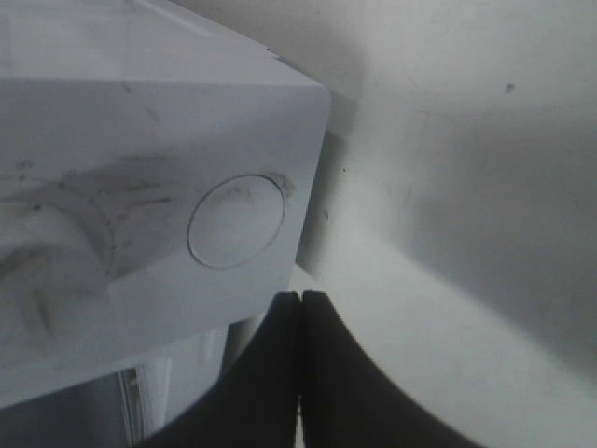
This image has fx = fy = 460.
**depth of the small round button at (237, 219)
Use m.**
0.149

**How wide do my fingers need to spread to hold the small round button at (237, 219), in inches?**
1.4

